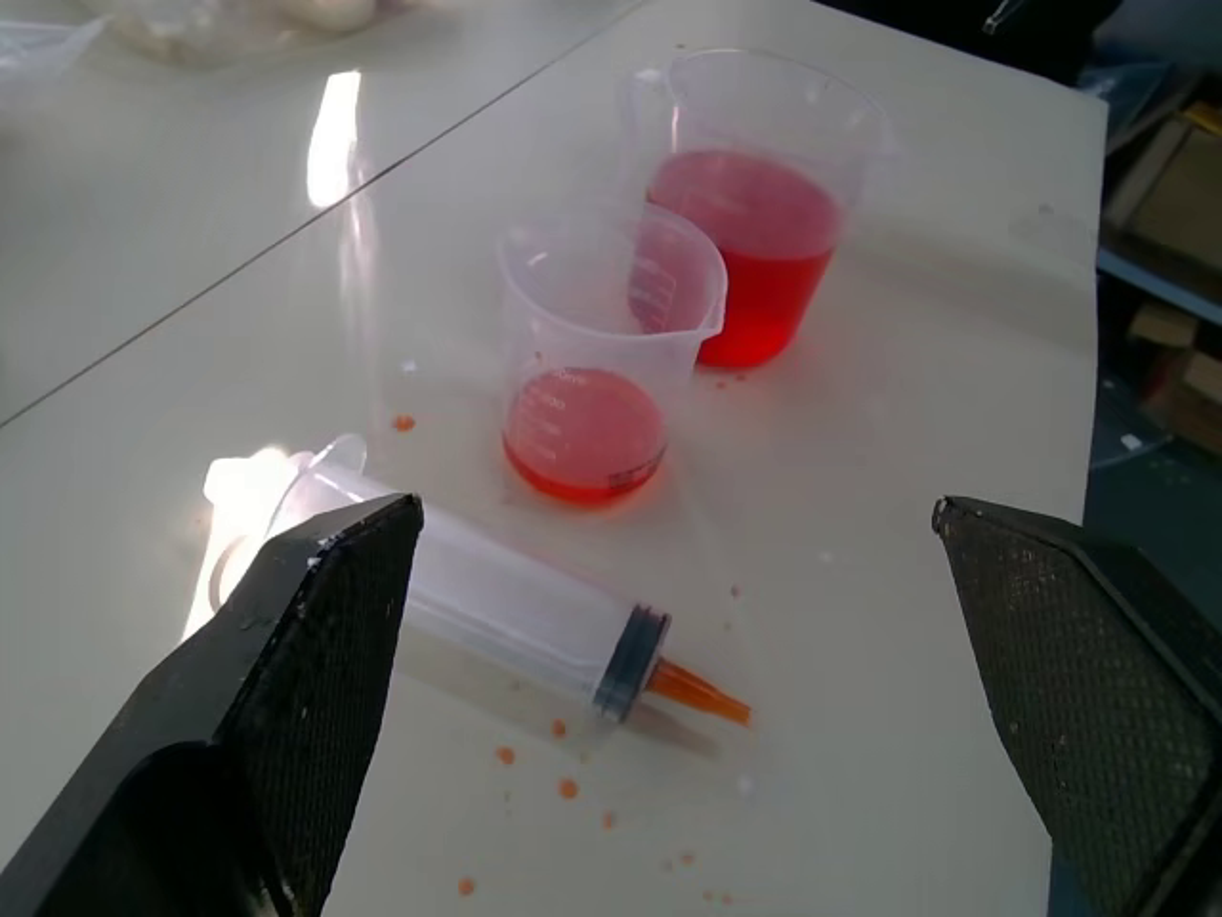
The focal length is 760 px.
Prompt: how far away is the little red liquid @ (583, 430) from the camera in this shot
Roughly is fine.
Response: around 26cm

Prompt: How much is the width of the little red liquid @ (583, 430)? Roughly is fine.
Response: around 6cm

